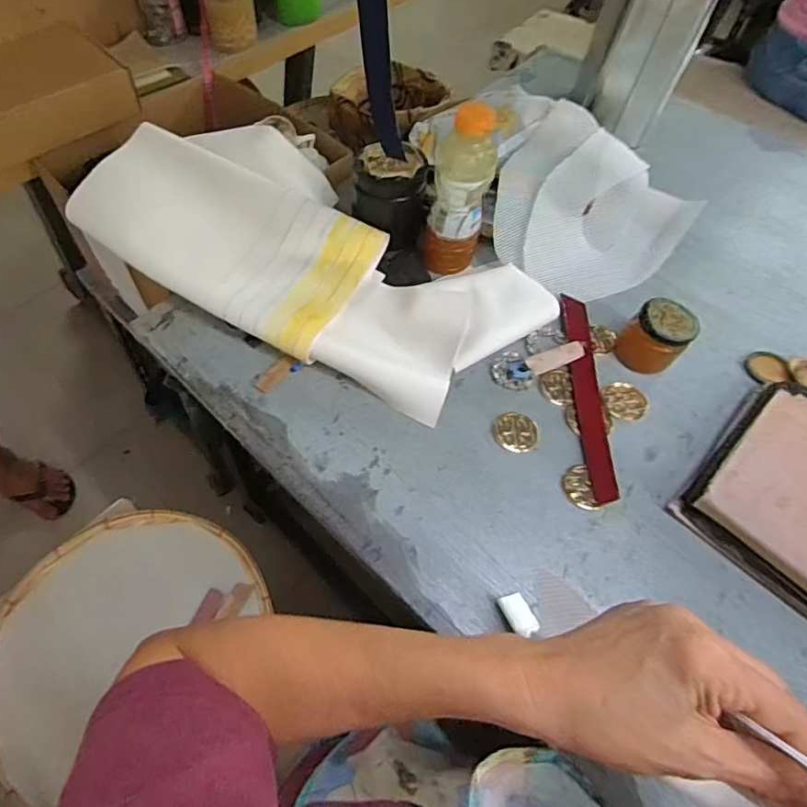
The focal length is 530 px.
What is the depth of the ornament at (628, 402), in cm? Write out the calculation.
Endpoints: (603, 402), (648, 402)
Actual span ≈ 4.9 cm
Span in pixels = 648 − 603 = 45 px
Depth = focal length × actual span / span in pixels = 530 × 4.9 / 45 = 57.7 cm
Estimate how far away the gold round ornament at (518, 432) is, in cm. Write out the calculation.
Endpoints: (491, 432), (539, 432)
Actual span ≈ 5.1 cm
Span in pixels = 539 − 491 = 48 px
Depth = focal length × actual span / span in pixels = 530 × 5.1 / 48 = 56.3 cm
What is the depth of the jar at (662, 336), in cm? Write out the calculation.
Endpoints: (683, 305), (627, 369)
Actual span ≈ 9.3 cm
Span in pixels = √((683 − 627)² + (369 − 305)²) = 85 px
Depth = focal length × actual span / span in pixels = 530 × 9.3 / 85 = 58.0 cm
